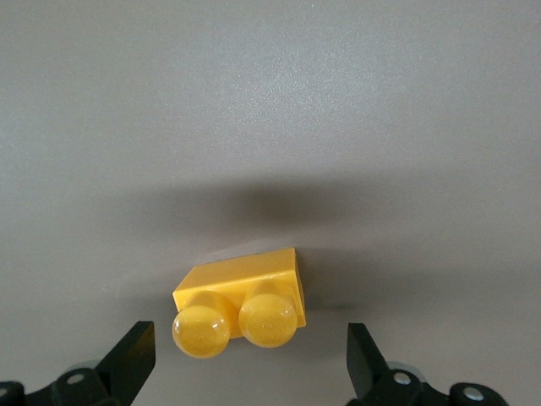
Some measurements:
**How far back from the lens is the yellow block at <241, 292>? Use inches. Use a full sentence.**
Along the camera's viewing axis, the yellow block at <241, 292> is 6.6 inches out.

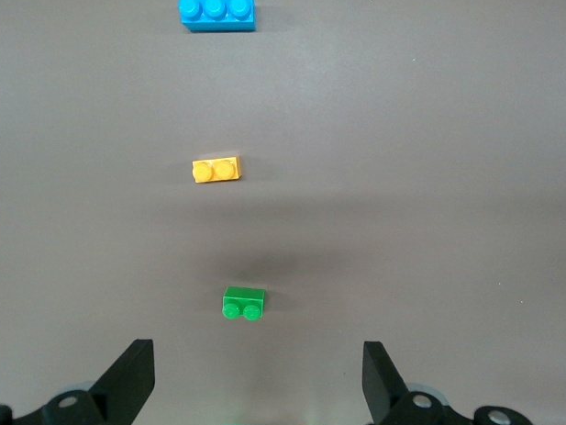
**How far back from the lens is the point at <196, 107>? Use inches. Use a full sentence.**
Along the camera's viewing axis, the point at <196, 107> is 20.5 inches out.

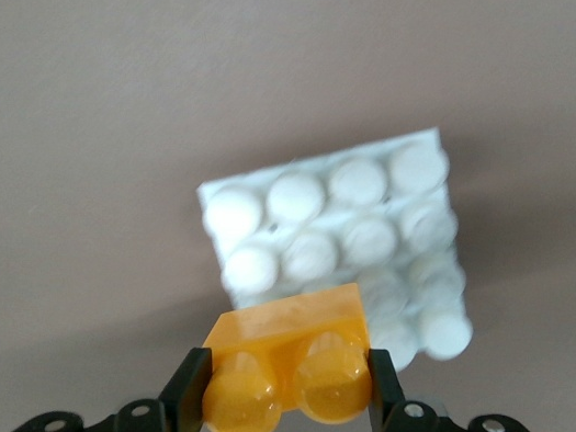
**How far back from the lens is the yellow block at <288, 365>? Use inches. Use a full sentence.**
Along the camera's viewing axis, the yellow block at <288, 365> is 6.2 inches out.

